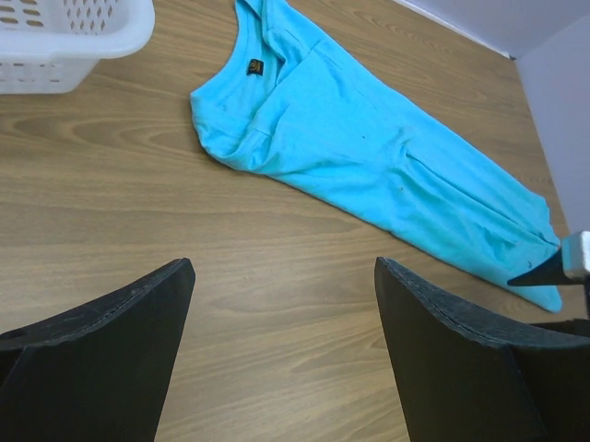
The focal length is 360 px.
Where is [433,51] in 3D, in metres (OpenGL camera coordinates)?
(0.234, 0.301, -0.614)

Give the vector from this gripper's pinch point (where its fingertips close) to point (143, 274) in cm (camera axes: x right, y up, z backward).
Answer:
(-11.2, -2.1, -12.5)

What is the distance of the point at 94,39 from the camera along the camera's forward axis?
197mm

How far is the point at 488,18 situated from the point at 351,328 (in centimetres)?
68.4

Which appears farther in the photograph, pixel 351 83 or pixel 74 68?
pixel 351 83

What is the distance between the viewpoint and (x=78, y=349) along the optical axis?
0.242 ft

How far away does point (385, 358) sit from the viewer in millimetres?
378

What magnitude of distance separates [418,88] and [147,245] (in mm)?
467

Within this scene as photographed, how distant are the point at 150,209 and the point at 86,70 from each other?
107 millimetres

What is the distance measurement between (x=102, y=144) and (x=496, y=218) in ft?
1.78

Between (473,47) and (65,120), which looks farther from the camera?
(473,47)

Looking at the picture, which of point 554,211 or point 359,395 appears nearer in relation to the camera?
point 359,395

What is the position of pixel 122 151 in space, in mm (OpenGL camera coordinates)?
(-142, 61, -291)

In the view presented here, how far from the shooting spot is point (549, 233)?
0.63m

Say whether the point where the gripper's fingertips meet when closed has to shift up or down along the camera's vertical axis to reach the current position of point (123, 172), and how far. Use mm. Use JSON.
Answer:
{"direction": "up", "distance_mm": 59}

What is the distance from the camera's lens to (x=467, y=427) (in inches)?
2.92

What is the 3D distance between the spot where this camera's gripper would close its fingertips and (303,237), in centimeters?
21.4

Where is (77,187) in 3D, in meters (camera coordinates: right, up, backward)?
(-0.164, 0.029, -0.266)

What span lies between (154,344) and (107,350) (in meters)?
0.03

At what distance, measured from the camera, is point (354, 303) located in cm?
37.5

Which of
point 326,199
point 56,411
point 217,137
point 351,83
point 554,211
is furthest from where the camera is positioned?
point 554,211

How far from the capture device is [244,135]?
13.58 inches

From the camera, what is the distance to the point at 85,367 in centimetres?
7.6

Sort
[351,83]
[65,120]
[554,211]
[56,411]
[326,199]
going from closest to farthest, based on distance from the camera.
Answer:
[56,411] → [65,120] → [326,199] → [351,83] → [554,211]

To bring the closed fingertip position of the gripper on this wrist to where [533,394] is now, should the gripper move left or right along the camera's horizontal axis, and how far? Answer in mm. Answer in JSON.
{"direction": "right", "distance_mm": 42}

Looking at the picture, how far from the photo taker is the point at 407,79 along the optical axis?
0.55 meters
